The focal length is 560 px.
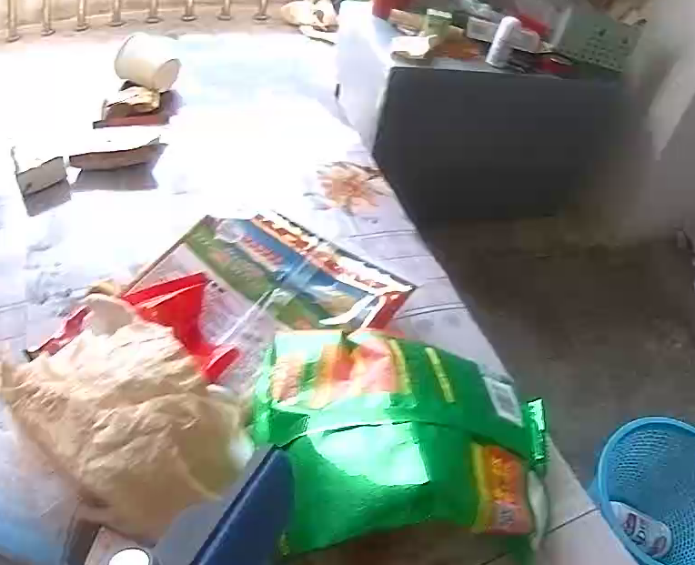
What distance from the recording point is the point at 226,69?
791mm

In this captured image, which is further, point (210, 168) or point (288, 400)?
point (210, 168)

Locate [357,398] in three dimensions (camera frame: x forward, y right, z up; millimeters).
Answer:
(303, 4, -63)

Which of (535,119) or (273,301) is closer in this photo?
(273,301)

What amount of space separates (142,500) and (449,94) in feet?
3.12

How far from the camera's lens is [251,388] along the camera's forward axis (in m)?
0.37

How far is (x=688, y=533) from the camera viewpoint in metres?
0.70

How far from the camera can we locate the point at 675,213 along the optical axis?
1.34 meters

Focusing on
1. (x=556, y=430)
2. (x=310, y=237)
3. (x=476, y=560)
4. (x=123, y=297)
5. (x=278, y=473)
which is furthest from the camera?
(x=556, y=430)

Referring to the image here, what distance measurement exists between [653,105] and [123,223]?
1.21m

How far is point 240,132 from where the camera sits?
24.20 inches

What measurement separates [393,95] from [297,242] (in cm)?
64.4

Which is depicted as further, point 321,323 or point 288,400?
point 321,323

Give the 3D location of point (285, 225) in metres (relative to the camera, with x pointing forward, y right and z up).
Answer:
(0.468, -0.053, 0.048)

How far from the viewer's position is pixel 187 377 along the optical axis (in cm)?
28.5

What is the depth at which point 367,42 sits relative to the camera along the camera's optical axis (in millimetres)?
1048

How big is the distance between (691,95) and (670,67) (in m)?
0.09

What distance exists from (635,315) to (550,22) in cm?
71.1

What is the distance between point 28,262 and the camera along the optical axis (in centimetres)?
43.9

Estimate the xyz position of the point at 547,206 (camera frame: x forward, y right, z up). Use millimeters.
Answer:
(1331, 494, 194)

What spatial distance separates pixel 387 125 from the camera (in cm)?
105.1

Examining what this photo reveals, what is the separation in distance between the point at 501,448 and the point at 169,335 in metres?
0.19

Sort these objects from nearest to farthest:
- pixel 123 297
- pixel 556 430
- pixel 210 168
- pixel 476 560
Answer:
pixel 476 560, pixel 123 297, pixel 210 168, pixel 556 430
